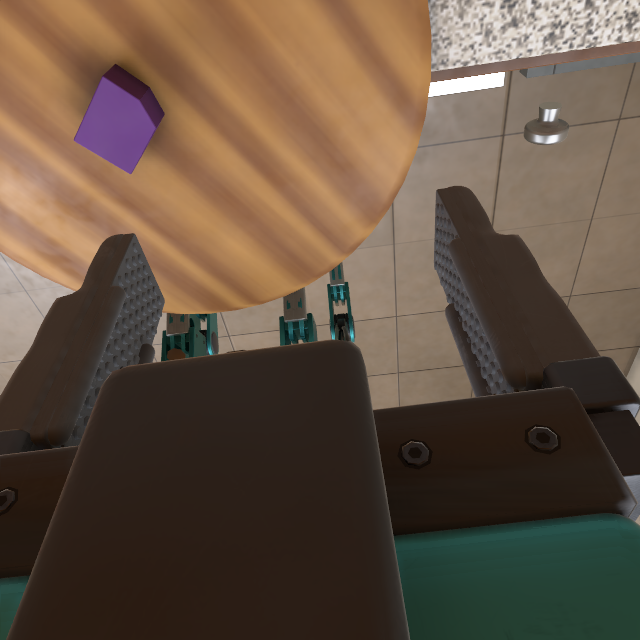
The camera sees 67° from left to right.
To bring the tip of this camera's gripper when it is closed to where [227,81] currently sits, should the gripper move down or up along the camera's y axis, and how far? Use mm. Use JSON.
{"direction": "up", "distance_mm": 137}

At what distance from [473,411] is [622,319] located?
1.991 m

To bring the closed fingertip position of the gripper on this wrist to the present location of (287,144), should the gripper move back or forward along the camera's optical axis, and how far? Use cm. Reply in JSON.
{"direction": "forward", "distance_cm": 20.1}

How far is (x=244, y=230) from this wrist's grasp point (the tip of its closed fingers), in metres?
0.260

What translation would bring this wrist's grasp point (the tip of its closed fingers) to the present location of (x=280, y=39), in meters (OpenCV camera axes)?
(-0.016, -0.157, 0.156)

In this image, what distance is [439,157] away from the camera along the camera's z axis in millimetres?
1325

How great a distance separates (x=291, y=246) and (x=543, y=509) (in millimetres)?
373

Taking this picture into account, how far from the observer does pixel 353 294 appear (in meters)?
1.636

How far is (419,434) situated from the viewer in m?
0.071

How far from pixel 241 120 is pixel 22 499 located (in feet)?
1.051

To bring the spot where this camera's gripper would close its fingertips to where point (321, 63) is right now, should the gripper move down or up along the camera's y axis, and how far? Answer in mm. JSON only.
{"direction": "up", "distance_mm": 148}

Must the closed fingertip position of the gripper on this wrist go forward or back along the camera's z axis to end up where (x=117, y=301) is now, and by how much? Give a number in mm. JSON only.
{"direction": "back", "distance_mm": 30}

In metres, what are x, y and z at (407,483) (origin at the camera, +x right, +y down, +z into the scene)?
(0.012, 0.022, 0.065)

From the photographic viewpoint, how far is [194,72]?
0.322 m

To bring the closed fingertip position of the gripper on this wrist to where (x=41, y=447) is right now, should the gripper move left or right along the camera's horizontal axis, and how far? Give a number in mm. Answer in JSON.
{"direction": "left", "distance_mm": 45}

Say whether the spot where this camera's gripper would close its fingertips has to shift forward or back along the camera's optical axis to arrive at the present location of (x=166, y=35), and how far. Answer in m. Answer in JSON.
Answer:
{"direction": "forward", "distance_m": 0.151}

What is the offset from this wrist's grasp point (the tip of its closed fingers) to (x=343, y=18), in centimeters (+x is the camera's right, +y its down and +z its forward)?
(2.4, -16.8, 15.0)

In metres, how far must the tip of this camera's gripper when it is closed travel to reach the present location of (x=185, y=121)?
0.236

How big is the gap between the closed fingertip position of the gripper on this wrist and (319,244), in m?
0.267

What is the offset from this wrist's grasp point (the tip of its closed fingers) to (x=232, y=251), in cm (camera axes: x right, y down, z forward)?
(-6.6, -3.6, 26.3)
